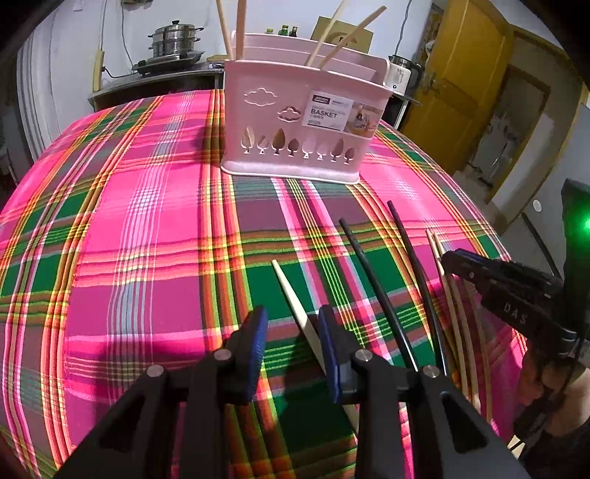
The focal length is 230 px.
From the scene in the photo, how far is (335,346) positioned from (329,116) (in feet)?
0.567

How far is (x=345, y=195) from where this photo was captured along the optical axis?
0.207 m

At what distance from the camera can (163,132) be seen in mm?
244

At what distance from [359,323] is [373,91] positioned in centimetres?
18.0

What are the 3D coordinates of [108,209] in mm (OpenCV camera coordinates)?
(-161, -38, 149)

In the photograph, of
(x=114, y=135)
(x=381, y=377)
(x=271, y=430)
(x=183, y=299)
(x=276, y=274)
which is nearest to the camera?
(x=381, y=377)

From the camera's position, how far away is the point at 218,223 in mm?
161

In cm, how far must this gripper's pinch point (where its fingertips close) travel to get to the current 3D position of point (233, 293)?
3.6

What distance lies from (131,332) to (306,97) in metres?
0.205

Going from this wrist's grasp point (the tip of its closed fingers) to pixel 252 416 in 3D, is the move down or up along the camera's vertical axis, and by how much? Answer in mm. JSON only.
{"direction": "down", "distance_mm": 47}

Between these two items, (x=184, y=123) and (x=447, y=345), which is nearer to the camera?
(x=447, y=345)

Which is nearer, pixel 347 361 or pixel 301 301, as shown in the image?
pixel 347 361

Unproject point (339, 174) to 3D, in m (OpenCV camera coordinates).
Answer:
(0.048, -0.079, 0.214)

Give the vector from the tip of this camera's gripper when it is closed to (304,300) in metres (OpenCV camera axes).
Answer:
(0.008, -0.006, 0.006)

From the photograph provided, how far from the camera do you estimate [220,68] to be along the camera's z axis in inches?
28.82

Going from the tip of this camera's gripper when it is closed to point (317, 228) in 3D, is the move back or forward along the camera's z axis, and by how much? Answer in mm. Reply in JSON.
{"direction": "forward", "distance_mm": 44}

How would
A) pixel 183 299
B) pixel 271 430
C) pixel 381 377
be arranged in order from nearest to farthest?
pixel 381 377, pixel 271 430, pixel 183 299

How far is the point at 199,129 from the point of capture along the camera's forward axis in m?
0.254

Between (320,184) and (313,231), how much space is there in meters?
0.064

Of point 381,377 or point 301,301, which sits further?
point 301,301

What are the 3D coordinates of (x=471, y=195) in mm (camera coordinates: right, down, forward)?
(2151, -698, 2013)

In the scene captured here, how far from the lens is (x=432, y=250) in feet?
0.611

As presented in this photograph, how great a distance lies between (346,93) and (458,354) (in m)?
0.223

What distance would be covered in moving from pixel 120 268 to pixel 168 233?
4.4 centimetres

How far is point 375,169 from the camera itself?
10.05 inches

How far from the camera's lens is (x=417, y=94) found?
966mm

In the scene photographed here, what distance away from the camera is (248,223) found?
0.165 metres
